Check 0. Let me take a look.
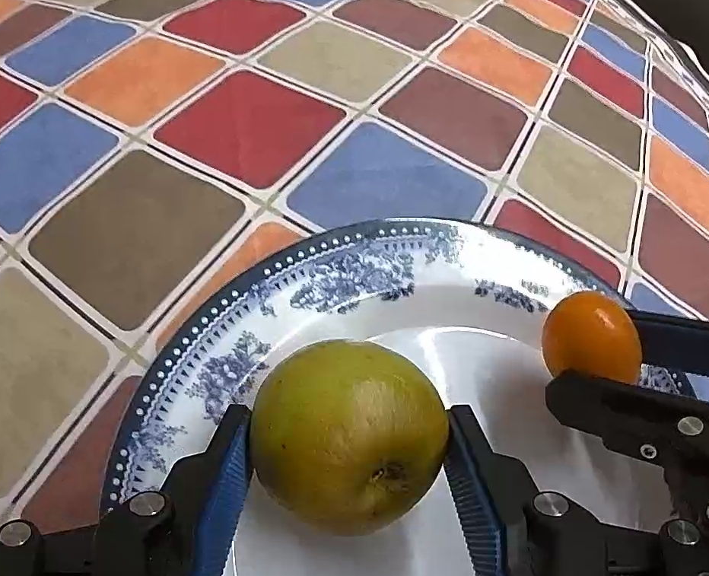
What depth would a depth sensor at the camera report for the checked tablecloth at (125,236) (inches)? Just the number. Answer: 6.5
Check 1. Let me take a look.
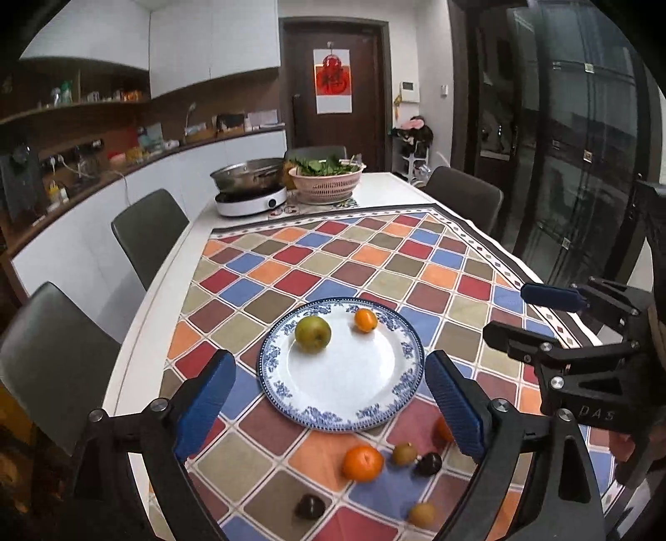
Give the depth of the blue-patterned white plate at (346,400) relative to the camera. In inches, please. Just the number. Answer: 11.0
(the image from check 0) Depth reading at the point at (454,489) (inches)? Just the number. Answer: 4.1
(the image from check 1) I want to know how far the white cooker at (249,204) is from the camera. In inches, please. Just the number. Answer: 28.6
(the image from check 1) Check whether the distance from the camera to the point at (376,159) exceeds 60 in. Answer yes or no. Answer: yes
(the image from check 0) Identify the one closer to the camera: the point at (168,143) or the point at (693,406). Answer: point at (693,406)
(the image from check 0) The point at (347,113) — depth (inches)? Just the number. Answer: 8.6
